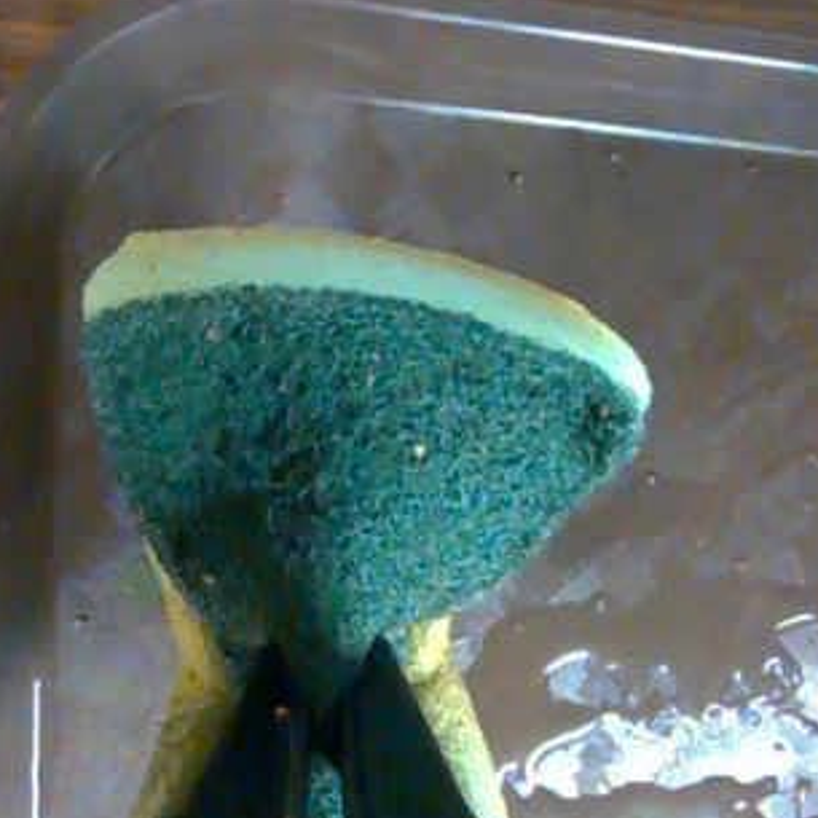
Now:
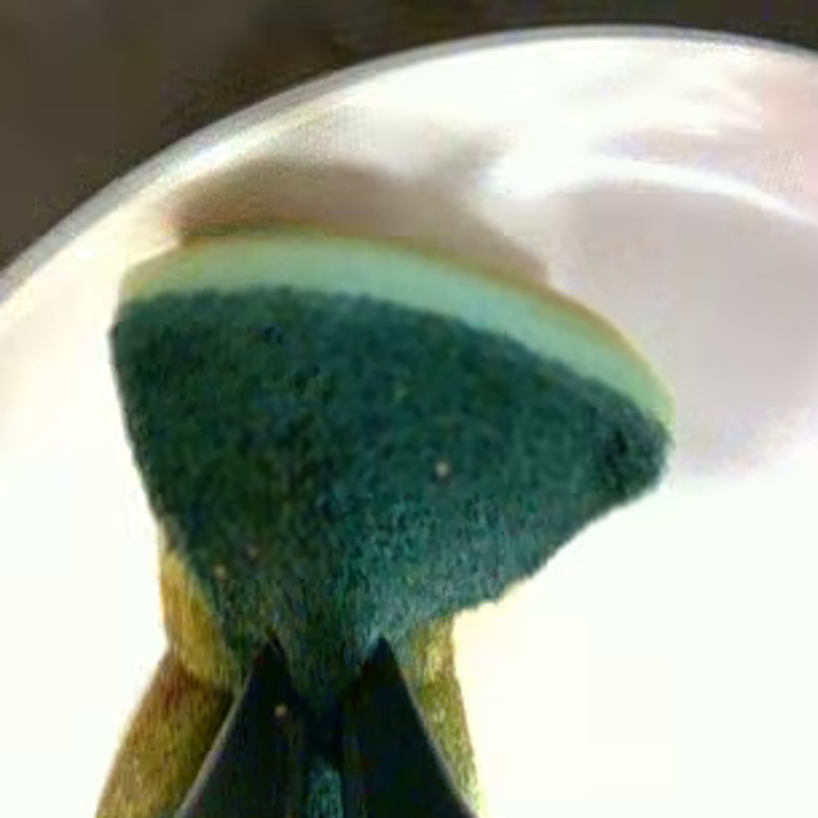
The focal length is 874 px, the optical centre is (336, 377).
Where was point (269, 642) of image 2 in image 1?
on the gripper
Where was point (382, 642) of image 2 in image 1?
on the gripper
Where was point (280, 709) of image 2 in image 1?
on the gripper
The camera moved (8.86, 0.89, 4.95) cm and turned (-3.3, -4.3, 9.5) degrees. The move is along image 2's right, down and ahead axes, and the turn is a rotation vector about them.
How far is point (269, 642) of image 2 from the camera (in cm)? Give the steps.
Same point in image 1: it moves with the camera, so can't triangulate
Depth by eye ≈ 9.1 cm
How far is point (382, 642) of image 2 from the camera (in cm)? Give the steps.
Same point in image 1: it moves with the camera, so can't triangulate
Depth by eye ≈ 9.4 cm
